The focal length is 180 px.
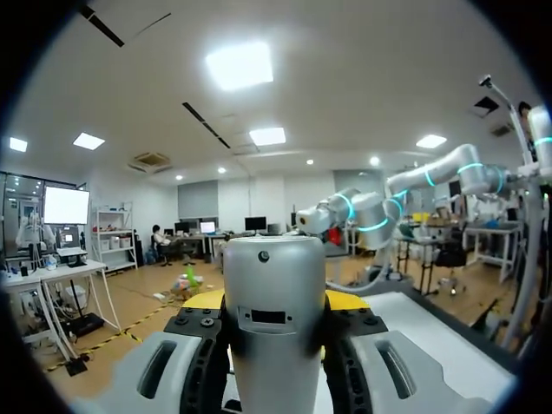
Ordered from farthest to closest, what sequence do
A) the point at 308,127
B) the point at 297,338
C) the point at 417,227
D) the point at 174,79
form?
1. the point at 417,227
2. the point at 308,127
3. the point at 174,79
4. the point at 297,338

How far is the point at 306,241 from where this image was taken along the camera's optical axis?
79 mm

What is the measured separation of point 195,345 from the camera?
0.048 m

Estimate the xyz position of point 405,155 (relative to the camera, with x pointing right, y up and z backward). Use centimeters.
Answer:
(340.6, 138.7, -383.8)

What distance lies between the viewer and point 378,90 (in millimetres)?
1752

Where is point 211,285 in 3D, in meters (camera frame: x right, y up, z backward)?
(-1.123, -1.340, -2.835)

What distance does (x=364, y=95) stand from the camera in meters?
1.927

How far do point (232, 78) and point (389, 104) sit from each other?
7.080 feet

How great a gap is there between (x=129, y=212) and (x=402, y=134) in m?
6.518

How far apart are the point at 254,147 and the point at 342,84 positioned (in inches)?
90.22

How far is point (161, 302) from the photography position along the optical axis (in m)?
1.956

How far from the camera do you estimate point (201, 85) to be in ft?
5.386

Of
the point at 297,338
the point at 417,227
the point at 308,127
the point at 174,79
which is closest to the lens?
the point at 297,338

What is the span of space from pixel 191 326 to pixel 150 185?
5.861 metres

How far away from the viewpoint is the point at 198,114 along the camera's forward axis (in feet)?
7.222

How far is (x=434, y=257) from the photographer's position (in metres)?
1.690

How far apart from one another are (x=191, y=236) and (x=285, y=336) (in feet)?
18.169

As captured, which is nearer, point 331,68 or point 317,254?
point 317,254

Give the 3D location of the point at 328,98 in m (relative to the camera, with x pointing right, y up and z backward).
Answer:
(0.690, 1.456, -2.078)

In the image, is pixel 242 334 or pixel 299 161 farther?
pixel 299 161

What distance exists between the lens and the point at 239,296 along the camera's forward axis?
0.240ft

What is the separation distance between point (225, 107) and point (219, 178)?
124.60 inches

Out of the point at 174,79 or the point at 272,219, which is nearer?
the point at 174,79
